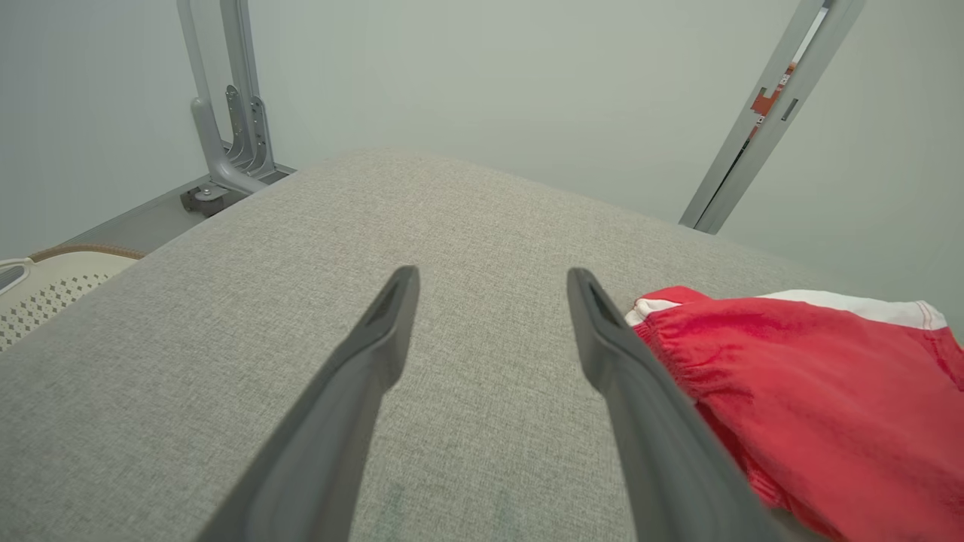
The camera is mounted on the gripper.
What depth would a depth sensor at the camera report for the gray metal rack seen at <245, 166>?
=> Around 91.7 centimetres.
